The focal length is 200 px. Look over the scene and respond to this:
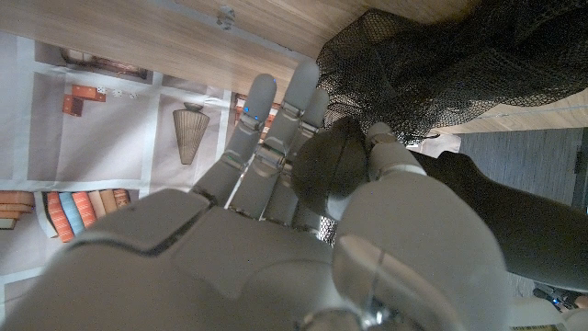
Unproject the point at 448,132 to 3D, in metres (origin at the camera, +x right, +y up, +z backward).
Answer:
(0.556, 0.135, -0.751)

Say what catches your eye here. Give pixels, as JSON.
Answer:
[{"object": "game controller", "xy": [323, 170]}]

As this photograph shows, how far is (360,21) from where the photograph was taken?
0.708ft

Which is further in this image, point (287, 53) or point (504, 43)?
point (287, 53)

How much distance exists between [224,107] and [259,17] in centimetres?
32.6

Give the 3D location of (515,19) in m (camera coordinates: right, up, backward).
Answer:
(0.187, 0.121, -0.175)

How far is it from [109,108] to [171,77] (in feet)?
0.442

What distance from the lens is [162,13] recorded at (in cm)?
24.1

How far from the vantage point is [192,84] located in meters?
0.481

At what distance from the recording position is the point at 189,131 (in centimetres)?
49.3

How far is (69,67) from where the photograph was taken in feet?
1.272

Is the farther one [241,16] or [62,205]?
[62,205]

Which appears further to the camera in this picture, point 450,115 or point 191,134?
point 191,134

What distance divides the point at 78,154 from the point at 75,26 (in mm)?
232

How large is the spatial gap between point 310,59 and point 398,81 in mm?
134

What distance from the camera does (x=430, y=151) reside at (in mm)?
905

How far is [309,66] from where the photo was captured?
4.68 inches

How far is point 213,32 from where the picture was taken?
27.0cm
